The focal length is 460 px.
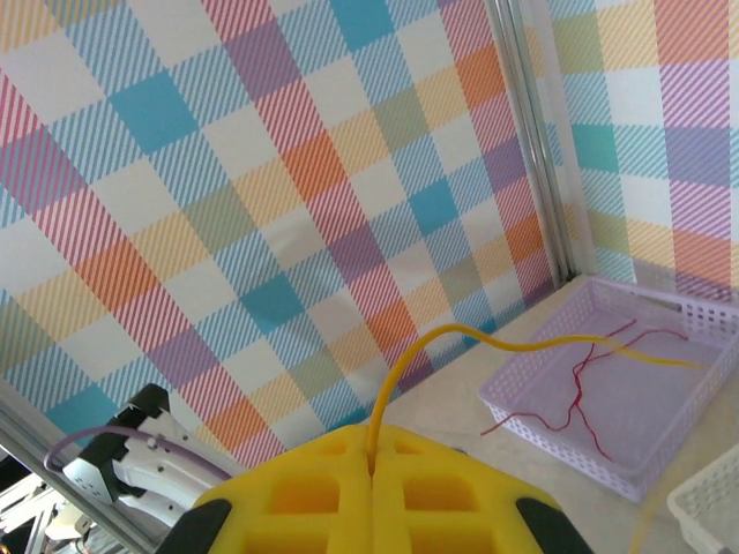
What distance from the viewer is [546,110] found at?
0.839 m

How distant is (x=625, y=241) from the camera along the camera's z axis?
845 mm

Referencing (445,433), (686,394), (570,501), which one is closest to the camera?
(570,501)

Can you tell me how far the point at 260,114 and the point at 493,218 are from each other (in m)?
0.500

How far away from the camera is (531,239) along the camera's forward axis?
98.4cm

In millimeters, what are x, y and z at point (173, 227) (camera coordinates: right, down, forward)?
(-292, -78, 694)

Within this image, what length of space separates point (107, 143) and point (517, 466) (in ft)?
2.495

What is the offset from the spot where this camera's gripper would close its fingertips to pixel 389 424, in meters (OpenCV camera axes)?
(0.047, 0.240, 0.764)

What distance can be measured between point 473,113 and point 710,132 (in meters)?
0.364

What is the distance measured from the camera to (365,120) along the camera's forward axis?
75.7 centimetres

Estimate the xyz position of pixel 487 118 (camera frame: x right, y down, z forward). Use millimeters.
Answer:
(232, -300, 846)

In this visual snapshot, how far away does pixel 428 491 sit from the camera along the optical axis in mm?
73

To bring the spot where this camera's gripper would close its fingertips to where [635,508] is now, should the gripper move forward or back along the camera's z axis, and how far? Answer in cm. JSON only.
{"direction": "forward", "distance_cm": 48.0}

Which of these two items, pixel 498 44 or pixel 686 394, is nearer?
pixel 686 394

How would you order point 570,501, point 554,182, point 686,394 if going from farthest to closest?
point 554,182, point 686,394, point 570,501

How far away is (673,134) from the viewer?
65.1 cm

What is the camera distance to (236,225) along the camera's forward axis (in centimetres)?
72.9

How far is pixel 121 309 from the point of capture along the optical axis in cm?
70.2

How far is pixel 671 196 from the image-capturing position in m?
0.708

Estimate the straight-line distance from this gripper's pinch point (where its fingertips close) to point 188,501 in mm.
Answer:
398

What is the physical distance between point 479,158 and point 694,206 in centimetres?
35.6

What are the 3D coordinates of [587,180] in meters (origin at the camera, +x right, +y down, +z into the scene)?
(0.418, -0.184, 0.845)

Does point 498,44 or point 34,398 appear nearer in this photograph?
point 34,398

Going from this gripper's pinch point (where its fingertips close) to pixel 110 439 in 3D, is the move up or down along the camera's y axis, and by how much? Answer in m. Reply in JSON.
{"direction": "down", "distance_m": 0.113}

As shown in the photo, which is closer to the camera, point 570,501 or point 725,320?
point 570,501

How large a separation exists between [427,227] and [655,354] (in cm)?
44.1

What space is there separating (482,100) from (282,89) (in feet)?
1.214
